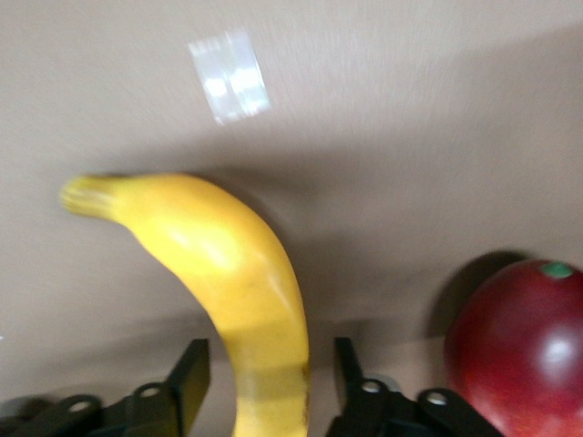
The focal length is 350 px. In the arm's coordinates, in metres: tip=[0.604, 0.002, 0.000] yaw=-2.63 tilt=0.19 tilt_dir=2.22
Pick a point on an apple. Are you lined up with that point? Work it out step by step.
Apple: pixel (513, 348)
Where the gripper would land: (272, 355)
Error right in the image ≈ 0.089 m
Error up in the image ≈ 0.023 m
Image right, in the arm's axes = (cos(yaw), sin(yaw)) = (cos(-2.63), sin(-2.63)) = (-0.872, -0.490)
Image up, in the arm's axes = (-sin(yaw), cos(yaw)) = (0.490, -0.872)
Move = error right × image right + error up × image up = 0.089 × (-0.872, -0.490) + 0.023 × (0.490, -0.872) = (-0.066, -0.064) m
Target = tip + move = (0.604, 0.002) + (-0.066, -0.064) = (0.538, -0.062) m
Distance to move = √((-0.066)² + (-0.064)²) = 0.092 m
Lined up (within 0.02 m)? 0.092 ≥ 0.02, so no
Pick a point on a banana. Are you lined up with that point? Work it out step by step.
Banana: pixel (219, 248)
Where the gripper would land: (272, 355)
Error right in the image ≈ -0.015 m
Error up in the image ≈ 0.063 m
Image right, in the arm's axes = (cos(yaw), sin(yaw)) = (cos(-2.63), sin(-2.63)) = (-0.872, -0.490)
Image up, in the arm's axes = (-sin(yaw), cos(yaw)) = (0.490, -0.872)
Move = error right × image right + error up × image up = -0.015 × (-0.872, -0.490) + 0.063 × (0.490, -0.872) = (0.044, -0.048) m
Target = tip + move = (0.604, 0.002) + (0.044, -0.048) = (0.648, -0.046) m
Distance to move = √(0.044² + (-0.048)²) = 0.065 m
Lined up (within 0.02 m)? 0.065 ≥ 0.02, so no
